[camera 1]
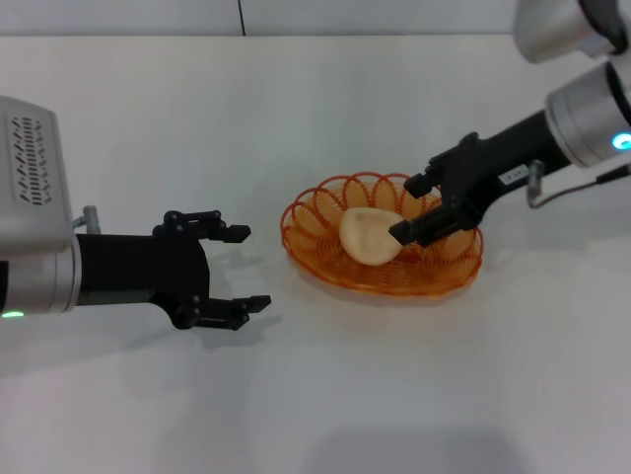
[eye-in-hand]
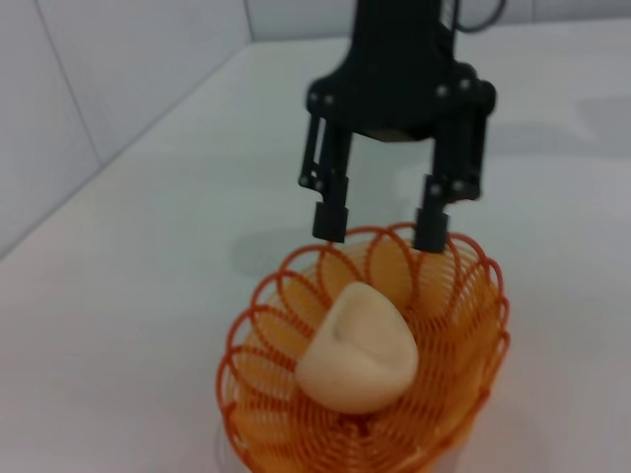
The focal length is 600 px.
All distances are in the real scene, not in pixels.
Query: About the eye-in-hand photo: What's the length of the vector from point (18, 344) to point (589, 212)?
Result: Approximately 395 millimetres
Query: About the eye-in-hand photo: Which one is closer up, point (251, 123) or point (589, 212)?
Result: Point (589, 212)
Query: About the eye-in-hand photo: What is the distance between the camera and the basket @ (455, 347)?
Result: Approximately 317 millimetres
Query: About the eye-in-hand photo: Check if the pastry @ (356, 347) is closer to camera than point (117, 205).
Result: Yes
